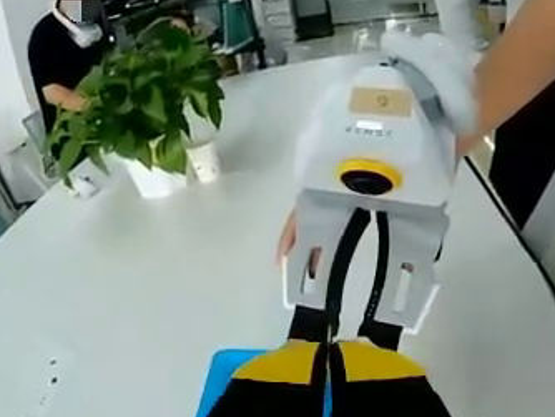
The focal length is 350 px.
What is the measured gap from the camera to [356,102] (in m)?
0.138

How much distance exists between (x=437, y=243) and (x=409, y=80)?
8.5 cm

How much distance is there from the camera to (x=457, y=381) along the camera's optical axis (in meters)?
0.255

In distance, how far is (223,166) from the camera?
0.764 metres

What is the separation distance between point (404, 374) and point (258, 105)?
3.707 ft

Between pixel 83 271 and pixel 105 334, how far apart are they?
18.4 cm

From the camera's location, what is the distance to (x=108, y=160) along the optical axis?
41.45 inches

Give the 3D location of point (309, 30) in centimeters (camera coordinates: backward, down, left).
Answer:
(-540.5, -301.5, -48.8)

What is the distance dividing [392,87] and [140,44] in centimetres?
59.7

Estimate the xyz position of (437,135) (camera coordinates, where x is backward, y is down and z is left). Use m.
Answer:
(-0.138, -0.031, -0.069)

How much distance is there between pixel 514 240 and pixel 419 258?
0.298m

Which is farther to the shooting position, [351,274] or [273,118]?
[273,118]

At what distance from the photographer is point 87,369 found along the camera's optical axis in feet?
1.190

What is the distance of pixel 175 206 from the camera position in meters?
0.661

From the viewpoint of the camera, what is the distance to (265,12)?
5.369m

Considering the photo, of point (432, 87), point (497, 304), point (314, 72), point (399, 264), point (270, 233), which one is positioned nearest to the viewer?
point (432, 87)

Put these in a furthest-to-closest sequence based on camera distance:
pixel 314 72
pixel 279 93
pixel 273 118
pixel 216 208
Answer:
1. pixel 314 72
2. pixel 279 93
3. pixel 273 118
4. pixel 216 208

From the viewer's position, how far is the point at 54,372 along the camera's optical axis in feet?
1.187

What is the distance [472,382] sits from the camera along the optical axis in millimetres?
248

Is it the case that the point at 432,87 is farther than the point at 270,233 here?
No

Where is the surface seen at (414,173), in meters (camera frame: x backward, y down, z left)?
(-0.134, -0.014, -0.056)

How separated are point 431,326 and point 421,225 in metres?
0.196

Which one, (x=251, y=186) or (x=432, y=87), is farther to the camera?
(x=251, y=186)
